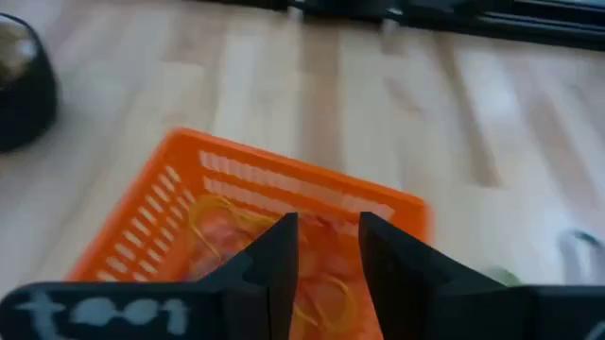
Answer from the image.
What's the left-right separation from the fingertips to the slotted bright orange plastic bin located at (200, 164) in mm? No need to be exact. Digits only. Use signs: + is right.
-75
What horizontal-and-vertical displacement aligns the gripper with the small potted plant in mm? No need to be exact. Digits only. Count right and down as positive.
[-188, -42]
Forward gap along the approach axis between gripper tips and the small potted plant in mm? No need to be exact. Digits only.
105
